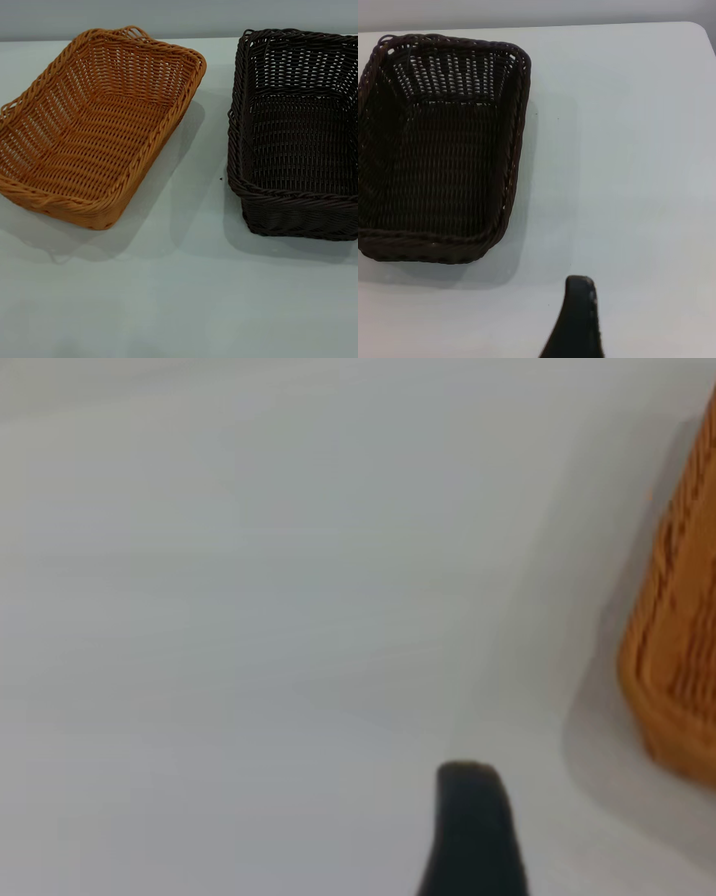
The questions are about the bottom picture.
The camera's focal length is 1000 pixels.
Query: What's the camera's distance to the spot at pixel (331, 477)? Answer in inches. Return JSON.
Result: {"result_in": 25.5}
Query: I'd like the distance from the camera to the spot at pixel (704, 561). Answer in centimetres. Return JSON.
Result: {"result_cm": 57.2}
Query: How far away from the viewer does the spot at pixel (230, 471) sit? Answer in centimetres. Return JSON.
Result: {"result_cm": 65.0}
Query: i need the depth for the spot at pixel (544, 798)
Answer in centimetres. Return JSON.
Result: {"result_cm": 53.6}
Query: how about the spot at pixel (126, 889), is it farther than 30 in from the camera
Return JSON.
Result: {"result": false}
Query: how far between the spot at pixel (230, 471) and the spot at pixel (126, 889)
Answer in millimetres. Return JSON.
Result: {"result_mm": 275}
